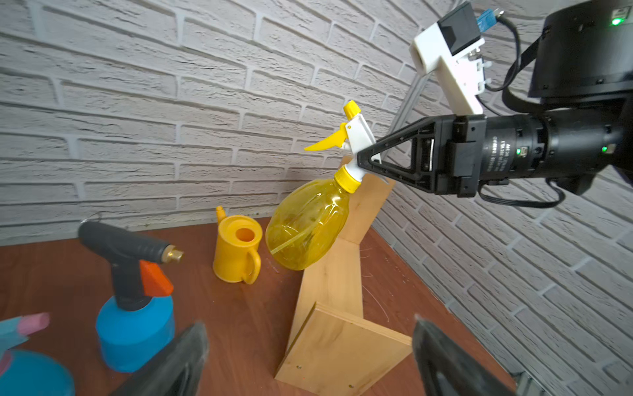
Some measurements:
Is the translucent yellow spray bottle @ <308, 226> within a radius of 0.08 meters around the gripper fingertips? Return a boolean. false
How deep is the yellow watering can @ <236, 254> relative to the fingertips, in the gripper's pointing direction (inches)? Around 12.4 inches to go.
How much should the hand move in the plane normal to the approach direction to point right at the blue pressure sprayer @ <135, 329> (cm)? To line the gripper up with the blue pressure sprayer @ <135, 329> in its own frame, it should move 24.3 centimeters left and 19.4 centimeters down.
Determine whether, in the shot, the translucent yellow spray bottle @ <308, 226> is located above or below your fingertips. The translucent yellow spray bottle @ <308, 226> appears above the fingertips in the shot.
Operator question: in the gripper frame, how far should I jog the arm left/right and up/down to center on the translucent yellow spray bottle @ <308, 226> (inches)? The gripper should go 0.2 inches left and 2.2 inches down.
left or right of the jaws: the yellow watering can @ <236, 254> Easy: left.
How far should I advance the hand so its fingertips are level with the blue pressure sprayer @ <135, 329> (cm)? About 13.8 centimeters, forward only.
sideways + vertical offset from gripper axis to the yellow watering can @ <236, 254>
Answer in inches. The sideways and vertical offset from the gripper's axis to the yellow watering can @ <236, 254> is 6.3 inches left and 8.5 inches down.
